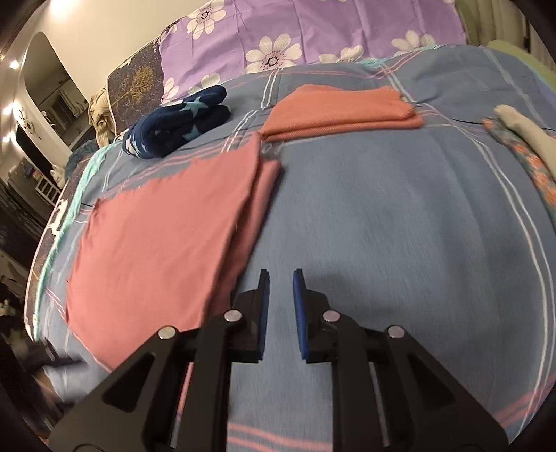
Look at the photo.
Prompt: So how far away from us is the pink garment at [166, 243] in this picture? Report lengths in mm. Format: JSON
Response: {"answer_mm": 210}

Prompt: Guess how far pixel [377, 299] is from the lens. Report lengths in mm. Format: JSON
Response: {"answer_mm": 112}

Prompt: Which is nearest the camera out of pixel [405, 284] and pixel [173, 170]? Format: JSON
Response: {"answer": "pixel [405, 284]"}

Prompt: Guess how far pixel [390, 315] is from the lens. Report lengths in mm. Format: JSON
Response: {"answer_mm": 103}

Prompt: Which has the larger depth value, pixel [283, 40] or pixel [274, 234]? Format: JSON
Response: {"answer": "pixel [283, 40]"}

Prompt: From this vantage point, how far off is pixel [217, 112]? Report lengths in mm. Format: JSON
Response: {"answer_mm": 393}

